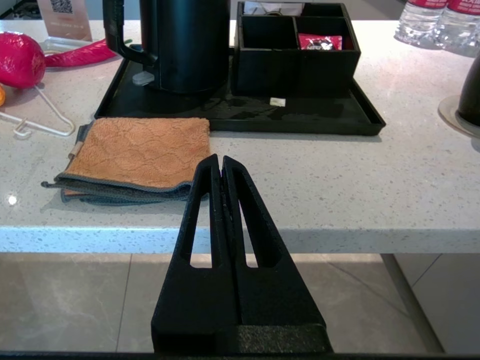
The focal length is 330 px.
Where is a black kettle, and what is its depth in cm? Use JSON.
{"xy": [182, 56], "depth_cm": 43.8}
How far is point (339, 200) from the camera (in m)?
0.322
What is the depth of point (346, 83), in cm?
47.4
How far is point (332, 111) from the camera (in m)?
0.446
